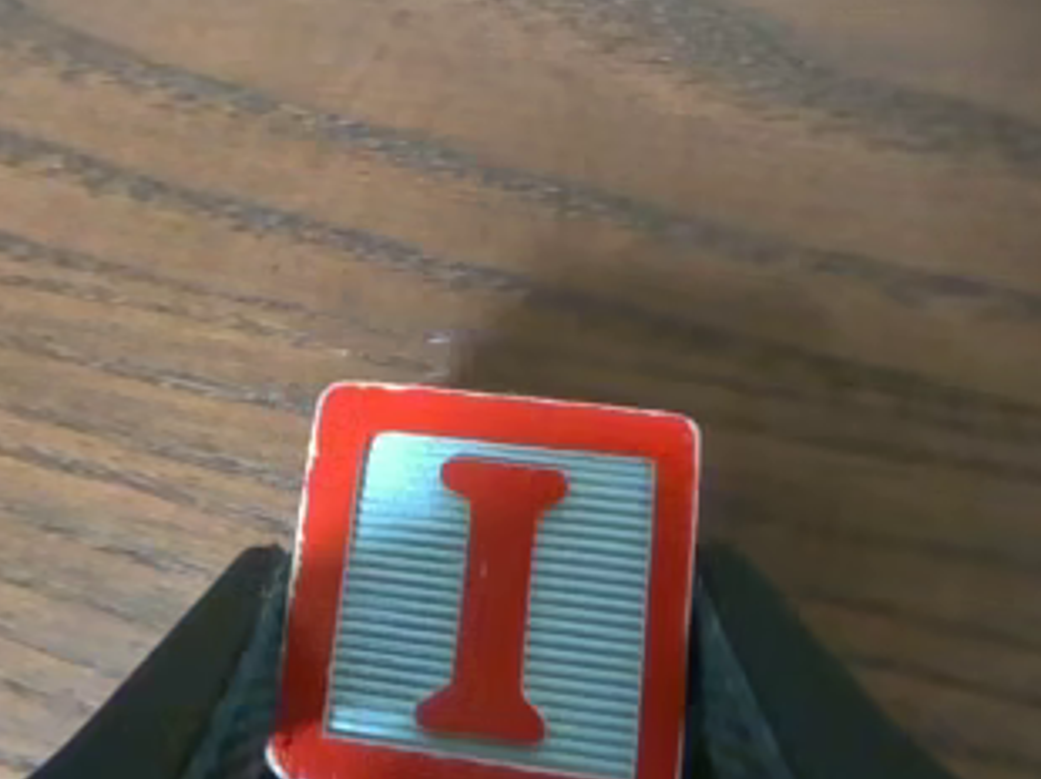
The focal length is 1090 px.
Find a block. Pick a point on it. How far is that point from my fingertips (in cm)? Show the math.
Where the fingertips would meet: at (464, 630), depth ~ 9.5 cm
Block: at (495, 518), depth ~ 8.2 cm
Ahead = object depth - fingertip depth = 8.2 - 9.5 = -1.3 cm
Right of the fingertips ~ 0.2 cm
Down from the fingertips ~ -1.3 cm
Straight-line distance = sqrt(ahead**2 + right**2 + down**2) = sqrt((-1.3)**2 + 0.2**2 + (-1.3)**2) = 1.8 cm
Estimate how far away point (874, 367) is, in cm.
10.9
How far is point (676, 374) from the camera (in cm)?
11.3
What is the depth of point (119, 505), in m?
0.121
